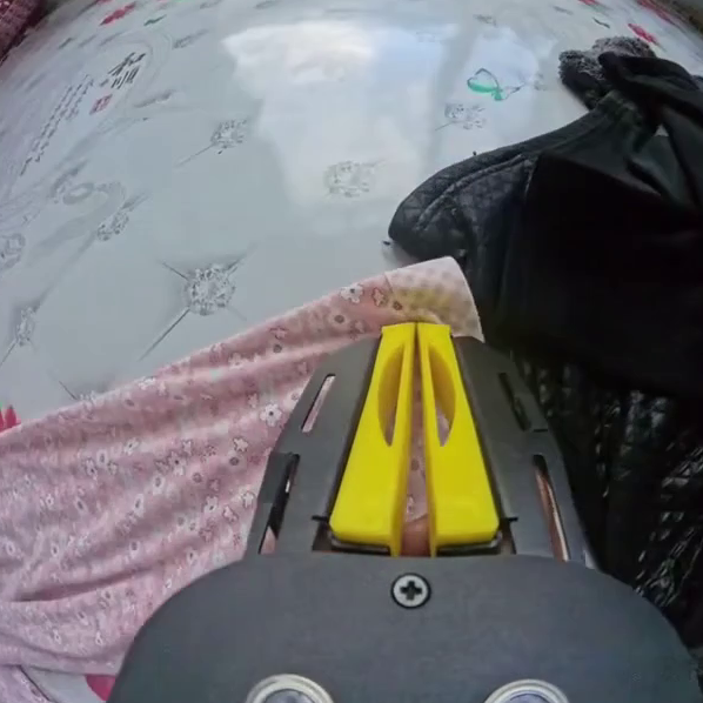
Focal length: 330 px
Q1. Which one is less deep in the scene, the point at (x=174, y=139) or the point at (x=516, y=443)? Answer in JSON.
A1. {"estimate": "point at (x=516, y=443)"}

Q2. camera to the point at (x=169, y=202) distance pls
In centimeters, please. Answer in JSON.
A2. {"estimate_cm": 21.4}

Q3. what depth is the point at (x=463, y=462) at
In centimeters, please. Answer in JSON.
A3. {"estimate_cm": 6.9}

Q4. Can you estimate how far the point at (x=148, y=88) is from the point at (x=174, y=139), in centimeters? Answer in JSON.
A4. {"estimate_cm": 12.1}

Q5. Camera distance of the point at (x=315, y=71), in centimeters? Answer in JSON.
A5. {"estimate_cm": 24.2}

